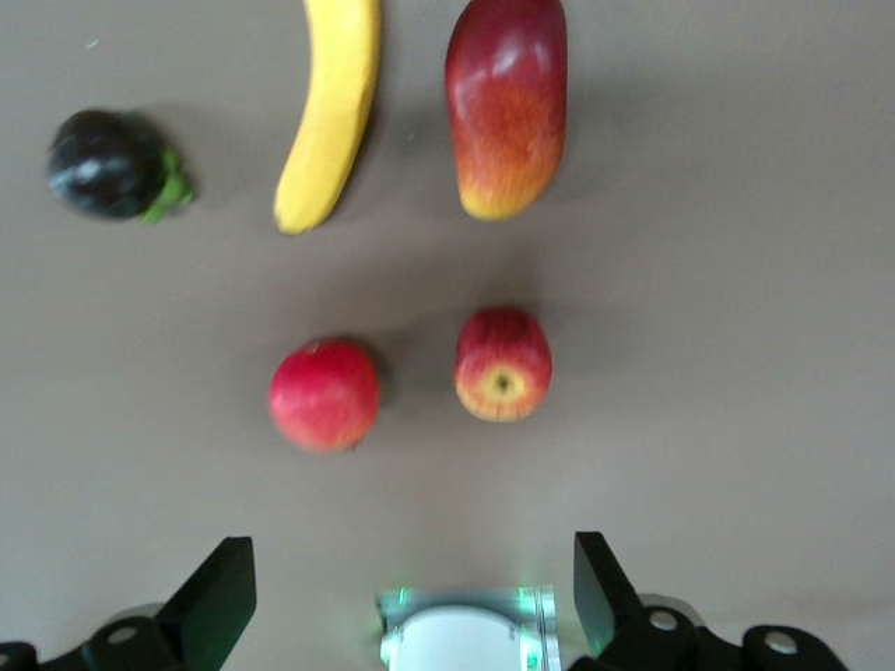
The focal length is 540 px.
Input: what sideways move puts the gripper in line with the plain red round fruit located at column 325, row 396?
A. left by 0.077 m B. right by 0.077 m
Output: A
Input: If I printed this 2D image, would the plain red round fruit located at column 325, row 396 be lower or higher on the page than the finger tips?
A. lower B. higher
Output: B
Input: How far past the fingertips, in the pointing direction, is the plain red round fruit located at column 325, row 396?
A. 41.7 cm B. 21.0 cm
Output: B
